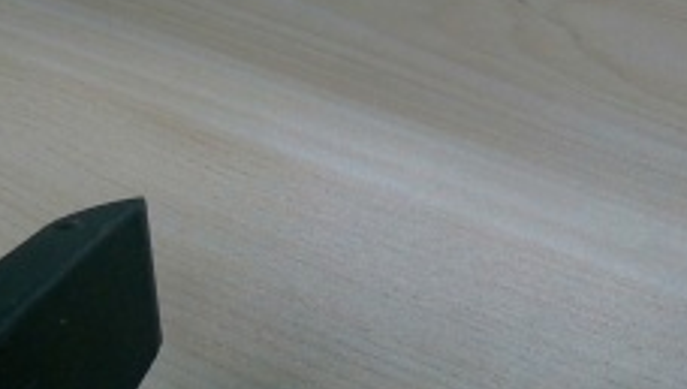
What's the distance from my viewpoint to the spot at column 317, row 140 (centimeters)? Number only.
18.5
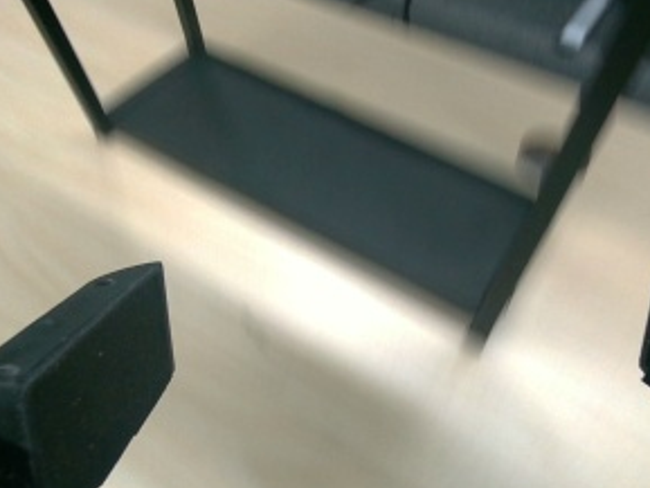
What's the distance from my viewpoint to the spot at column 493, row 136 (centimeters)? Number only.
44.5
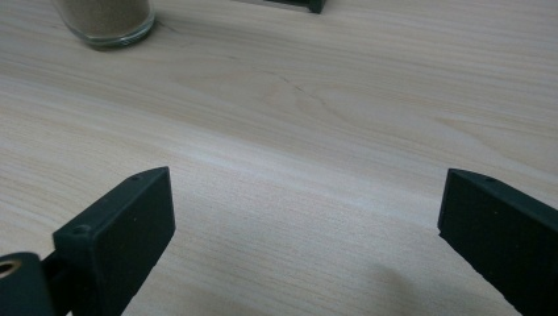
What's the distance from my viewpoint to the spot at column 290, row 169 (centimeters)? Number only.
17.8
